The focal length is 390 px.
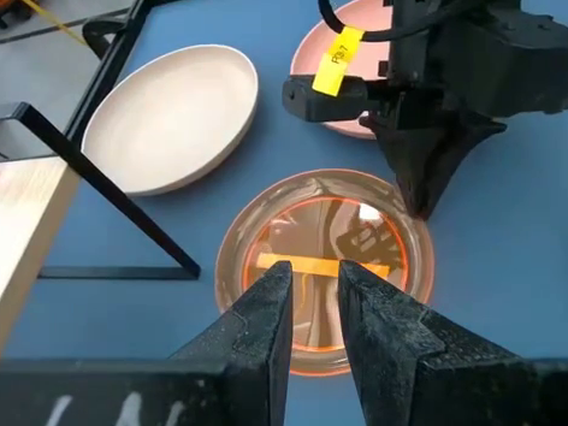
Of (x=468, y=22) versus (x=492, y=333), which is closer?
(x=468, y=22)

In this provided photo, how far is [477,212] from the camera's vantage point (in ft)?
0.895

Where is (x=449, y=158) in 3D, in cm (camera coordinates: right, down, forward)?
(10.4, -3.4, 24.5)

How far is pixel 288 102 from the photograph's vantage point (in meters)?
0.226

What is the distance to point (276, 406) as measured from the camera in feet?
0.227

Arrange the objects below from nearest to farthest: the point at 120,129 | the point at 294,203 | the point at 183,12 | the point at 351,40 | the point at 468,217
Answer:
the point at 351,40
the point at 468,217
the point at 294,203
the point at 120,129
the point at 183,12

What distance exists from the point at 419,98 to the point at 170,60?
32.6cm

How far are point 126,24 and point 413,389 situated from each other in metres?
0.628

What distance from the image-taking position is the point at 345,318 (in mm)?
98

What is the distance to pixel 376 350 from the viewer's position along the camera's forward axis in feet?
0.251

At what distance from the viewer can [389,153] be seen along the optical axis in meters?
0.263

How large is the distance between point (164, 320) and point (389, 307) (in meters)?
0.263

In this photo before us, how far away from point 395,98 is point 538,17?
0.076m

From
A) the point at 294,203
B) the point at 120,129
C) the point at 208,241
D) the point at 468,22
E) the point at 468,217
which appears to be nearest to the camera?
the point at 468,22

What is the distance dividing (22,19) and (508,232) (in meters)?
4.159

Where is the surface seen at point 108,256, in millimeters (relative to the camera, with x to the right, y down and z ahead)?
(-161, 40, 356)

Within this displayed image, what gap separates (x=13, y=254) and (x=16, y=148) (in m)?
2.528

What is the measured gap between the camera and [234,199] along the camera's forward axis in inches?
13.62

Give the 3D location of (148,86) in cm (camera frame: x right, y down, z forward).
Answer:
(-15.6, -14.6, 44.9)

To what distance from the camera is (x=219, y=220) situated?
0.338 meters

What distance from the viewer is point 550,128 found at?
0.290 metres

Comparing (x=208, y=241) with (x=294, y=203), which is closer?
(x=294, y=203)
